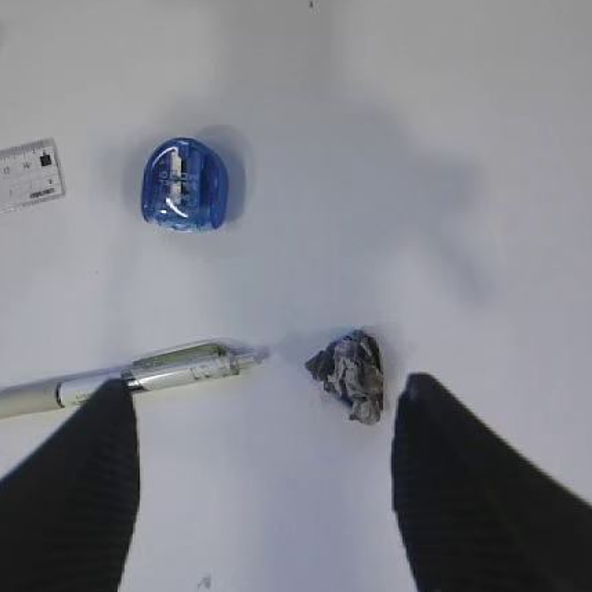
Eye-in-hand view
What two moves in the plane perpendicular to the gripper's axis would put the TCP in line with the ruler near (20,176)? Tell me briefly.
The gripper should go 11.3cm left and 3.0cm down.
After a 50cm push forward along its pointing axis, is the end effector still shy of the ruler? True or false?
False
